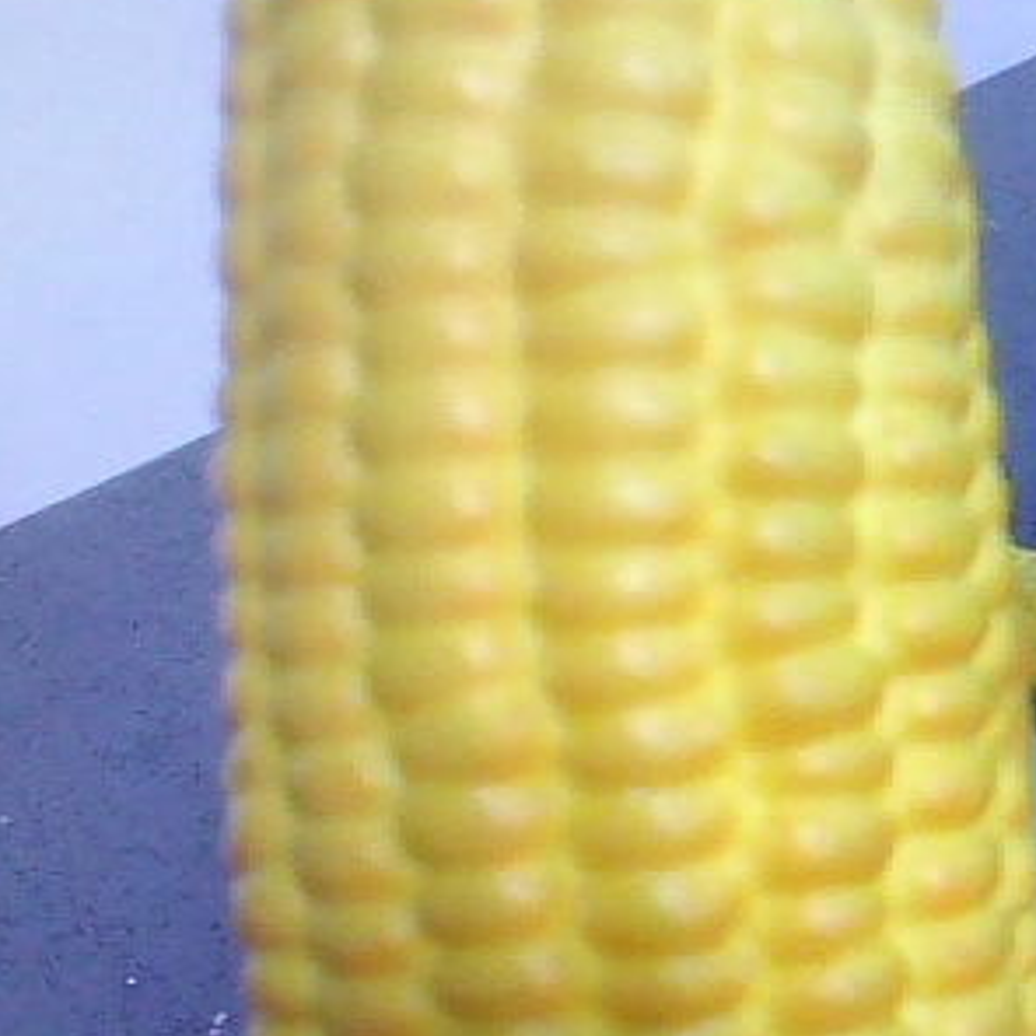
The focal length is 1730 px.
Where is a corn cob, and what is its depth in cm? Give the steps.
Pixel: (638, 876)
Opposite edges: (231, 837), (1035, 789)
Size in the image = √((1035 - 231)² + (837 - 789)²) = 805 px
Physical size ≈ 4.8 cm
Depth = focal length · physical size / size in the image = 1730 · 4.8 / 805 = 10.3 cm
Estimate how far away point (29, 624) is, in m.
0.601
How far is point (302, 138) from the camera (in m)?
0.095
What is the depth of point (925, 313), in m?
0.098
